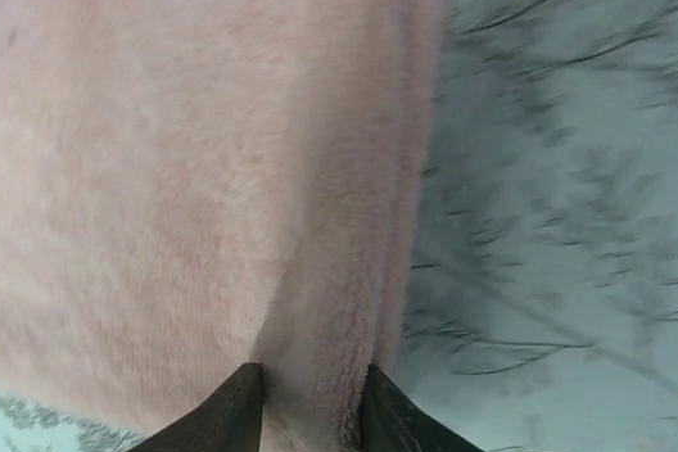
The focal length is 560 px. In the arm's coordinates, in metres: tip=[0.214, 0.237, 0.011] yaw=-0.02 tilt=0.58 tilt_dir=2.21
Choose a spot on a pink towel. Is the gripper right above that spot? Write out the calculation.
Pink towel: pixel (127, 161)
Where the gripper would land: (310, 371)
Gap right in the image ≈ -0.057 m
Gap up in the image ≈ 0.052 m
Image right, in the arm's axes = (cos(yaw), sin(yaw)) = (cos(-0.02), sin(-0.02)) = (1.000, -0.020)
Image up, in the arm's axes = (-sin(yaw), cos(yaw)) = (0.020, 1.000)
Move = gap right × image right + gap up × image up = -0.057 × (1.000, -0.020) + 0.052 × (0.020, 1.000) = (-0.056, 0.053) m
New position = tip + move = (0.214, 0.237) + (-0.056, 0.053) = (0.158, 0.290) m
Distance to move = √((-0.056)² + 0.053²) = 0.077 m
Lined up (within 0.02 m)? 0.077 ≥ 0.02, so no
